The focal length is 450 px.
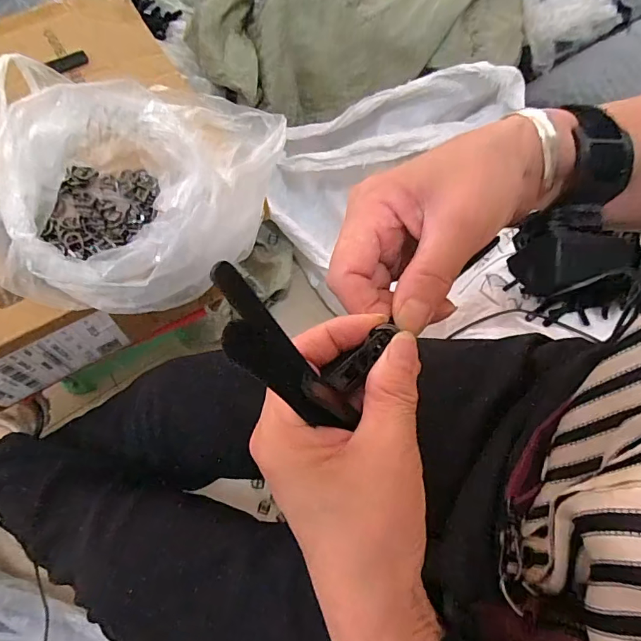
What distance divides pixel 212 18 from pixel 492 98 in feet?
1.560

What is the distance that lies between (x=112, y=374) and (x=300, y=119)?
53.5cm

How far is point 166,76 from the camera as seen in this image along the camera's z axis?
55.4 cm

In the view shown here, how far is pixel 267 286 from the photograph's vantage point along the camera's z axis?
2.413 feet

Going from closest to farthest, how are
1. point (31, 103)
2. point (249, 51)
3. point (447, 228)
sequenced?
point (447, 228) → point (31, 103) → point (249, 51)

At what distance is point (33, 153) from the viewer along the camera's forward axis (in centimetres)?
36.4

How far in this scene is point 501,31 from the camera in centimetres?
84.8

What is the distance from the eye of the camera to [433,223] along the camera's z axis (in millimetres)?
212

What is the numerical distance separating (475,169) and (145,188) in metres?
0.368

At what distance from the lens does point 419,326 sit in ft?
0.700

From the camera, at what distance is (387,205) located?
0.217m

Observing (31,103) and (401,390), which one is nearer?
(401,390)

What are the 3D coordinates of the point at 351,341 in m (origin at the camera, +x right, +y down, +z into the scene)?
(0.014, 0.010, 0.208)

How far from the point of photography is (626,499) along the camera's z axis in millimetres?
149

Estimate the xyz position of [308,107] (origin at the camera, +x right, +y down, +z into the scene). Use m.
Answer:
(-0.022, -0.359, 0.795)

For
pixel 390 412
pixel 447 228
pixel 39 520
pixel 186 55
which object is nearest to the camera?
pixel 390 412

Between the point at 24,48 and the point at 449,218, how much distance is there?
22.14 inches

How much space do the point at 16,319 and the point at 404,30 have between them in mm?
700

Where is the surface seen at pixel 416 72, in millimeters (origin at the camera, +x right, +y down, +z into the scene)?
(151, -391, 753)

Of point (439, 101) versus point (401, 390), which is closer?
point (401, 390)

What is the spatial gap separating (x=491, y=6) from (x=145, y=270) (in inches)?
30.32

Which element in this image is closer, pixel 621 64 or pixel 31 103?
pixel 31 103

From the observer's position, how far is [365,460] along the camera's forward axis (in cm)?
17.3
